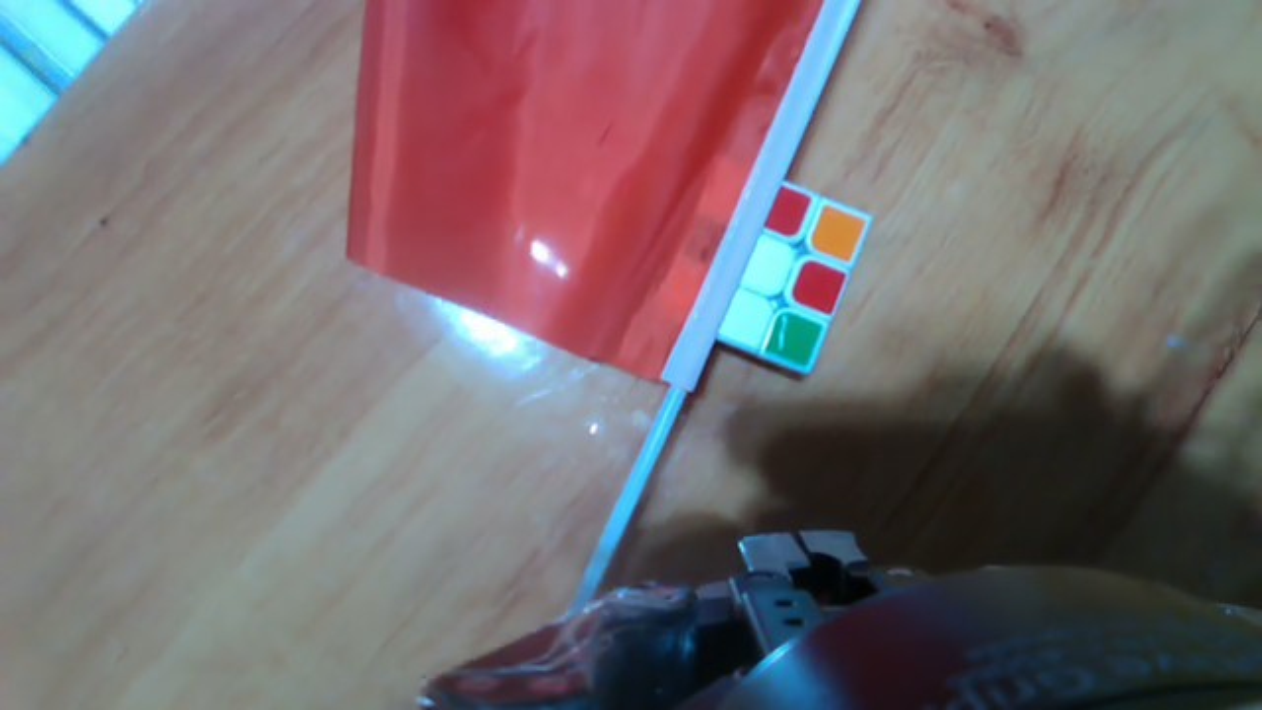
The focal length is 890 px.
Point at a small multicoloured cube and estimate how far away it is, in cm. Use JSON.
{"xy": [809, 247], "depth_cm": 28.6}
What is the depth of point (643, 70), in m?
0.331
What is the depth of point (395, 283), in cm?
33.8
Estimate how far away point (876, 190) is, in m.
0.341
